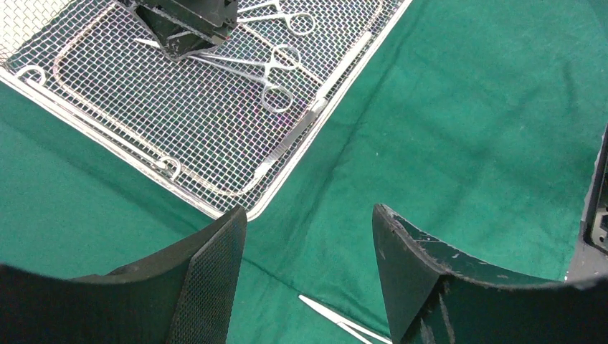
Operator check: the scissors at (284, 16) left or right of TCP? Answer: left
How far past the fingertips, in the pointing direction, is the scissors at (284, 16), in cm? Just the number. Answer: 26.1
